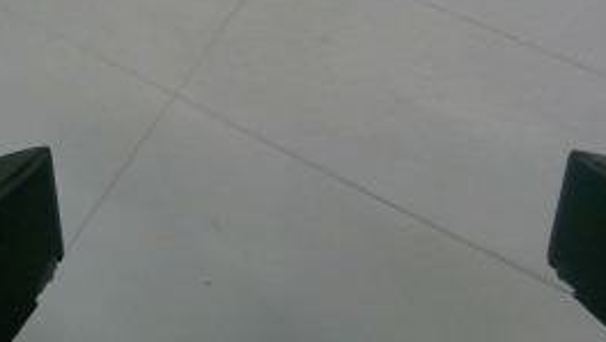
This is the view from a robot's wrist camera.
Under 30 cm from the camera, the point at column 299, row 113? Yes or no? Yes
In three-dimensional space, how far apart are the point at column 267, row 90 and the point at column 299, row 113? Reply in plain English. Around 1.7 cm.
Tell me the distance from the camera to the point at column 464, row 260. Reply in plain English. Around 18.7 cm.
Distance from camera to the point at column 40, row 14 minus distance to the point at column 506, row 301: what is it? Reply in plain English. 3.0 cm behind.
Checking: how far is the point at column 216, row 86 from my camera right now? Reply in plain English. Maybe 20.6 cm.
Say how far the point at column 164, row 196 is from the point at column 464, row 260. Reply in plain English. 11.3 cm or so.
